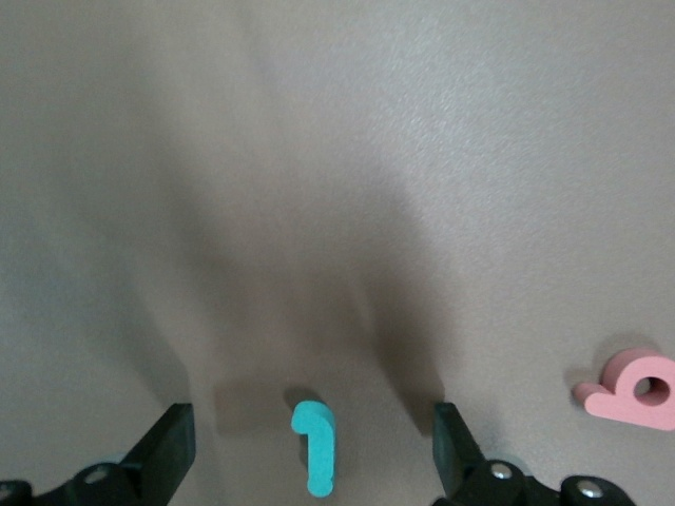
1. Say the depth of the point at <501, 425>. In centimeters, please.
14.7
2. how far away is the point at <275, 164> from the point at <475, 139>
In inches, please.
2.6
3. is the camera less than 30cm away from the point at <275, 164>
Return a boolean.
True
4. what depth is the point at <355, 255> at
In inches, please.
5.5
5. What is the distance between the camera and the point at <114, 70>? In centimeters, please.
13.7
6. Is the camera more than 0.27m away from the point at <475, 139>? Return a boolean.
False
